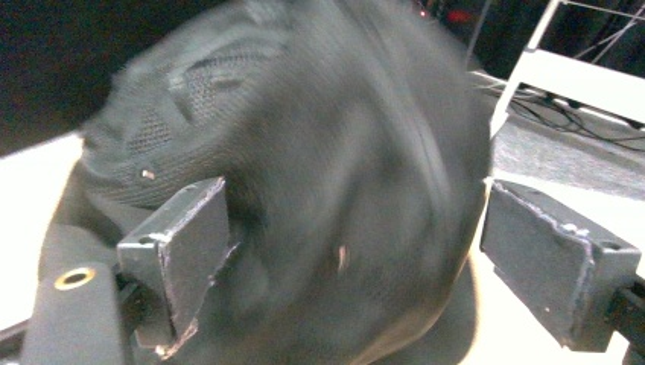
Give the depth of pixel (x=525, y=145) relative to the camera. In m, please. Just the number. 1.56
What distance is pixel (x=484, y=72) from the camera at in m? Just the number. 1.87
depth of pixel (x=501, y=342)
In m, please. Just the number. 0.30
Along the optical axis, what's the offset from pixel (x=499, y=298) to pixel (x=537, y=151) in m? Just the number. 1.20
